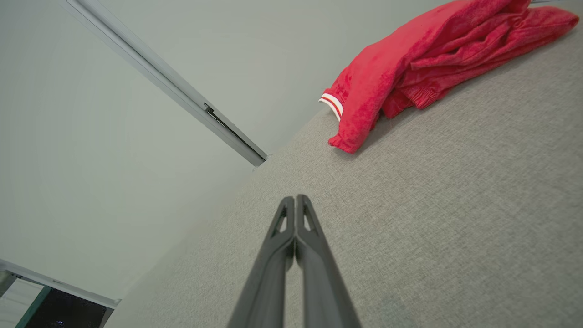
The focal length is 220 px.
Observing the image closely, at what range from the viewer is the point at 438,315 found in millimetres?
128

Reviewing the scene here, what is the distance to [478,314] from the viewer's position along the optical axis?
0.118m

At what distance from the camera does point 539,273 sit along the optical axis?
0.111 m

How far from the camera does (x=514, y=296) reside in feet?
0.368
